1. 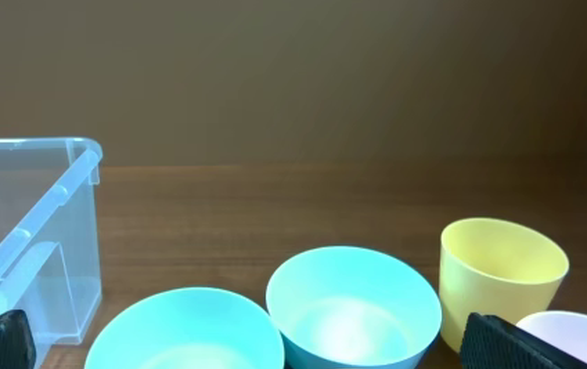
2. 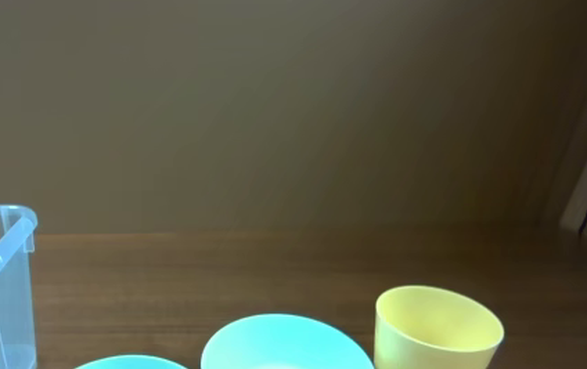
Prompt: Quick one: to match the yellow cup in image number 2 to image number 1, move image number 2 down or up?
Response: Up

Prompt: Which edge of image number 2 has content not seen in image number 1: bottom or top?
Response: Top

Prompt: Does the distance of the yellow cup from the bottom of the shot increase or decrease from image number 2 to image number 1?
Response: Increase

